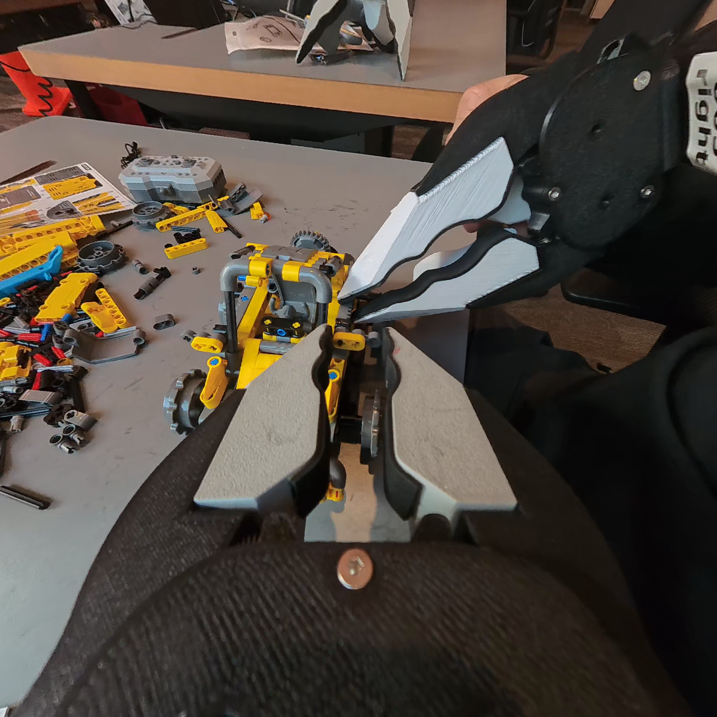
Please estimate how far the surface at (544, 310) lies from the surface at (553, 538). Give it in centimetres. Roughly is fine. 137 centimetres
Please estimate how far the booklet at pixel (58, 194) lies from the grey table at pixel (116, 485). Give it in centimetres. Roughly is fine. 41 centimetres
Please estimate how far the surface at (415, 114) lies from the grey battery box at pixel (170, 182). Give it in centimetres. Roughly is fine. 32 centimetres
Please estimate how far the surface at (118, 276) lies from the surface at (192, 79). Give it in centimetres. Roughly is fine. 36 centimetres
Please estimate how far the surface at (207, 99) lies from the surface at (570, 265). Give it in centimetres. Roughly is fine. 58 centimetres
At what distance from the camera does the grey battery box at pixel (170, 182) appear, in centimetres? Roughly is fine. 33 centimetres
